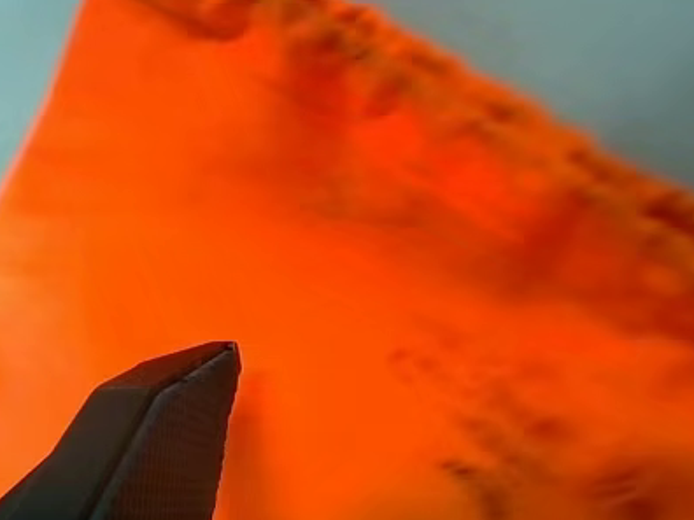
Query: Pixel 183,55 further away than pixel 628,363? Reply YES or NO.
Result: YES
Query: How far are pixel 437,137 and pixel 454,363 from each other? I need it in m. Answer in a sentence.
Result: It comes to 0.034 m.
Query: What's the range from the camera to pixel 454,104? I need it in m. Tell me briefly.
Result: Around 0.103 m.
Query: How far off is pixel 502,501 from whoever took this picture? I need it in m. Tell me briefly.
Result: Looks like 0.092 m.
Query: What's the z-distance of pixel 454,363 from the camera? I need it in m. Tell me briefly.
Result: Somewhere near 0.100 m.
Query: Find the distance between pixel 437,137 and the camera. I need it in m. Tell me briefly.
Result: Somewhere near 0.104 m.
